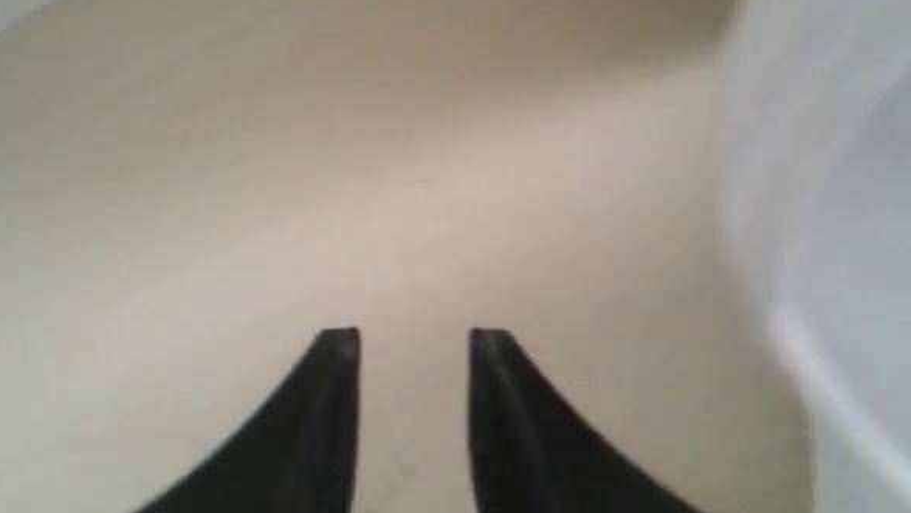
**Question:** How far forward must the end effector still travel before its fingertips come level with the shirt located at (849, 233)?
**Answer:** 4.5in

**Question:** Is the target, the shirt located at (849, 233), left or right of where the fingers are?
**Answer:** right

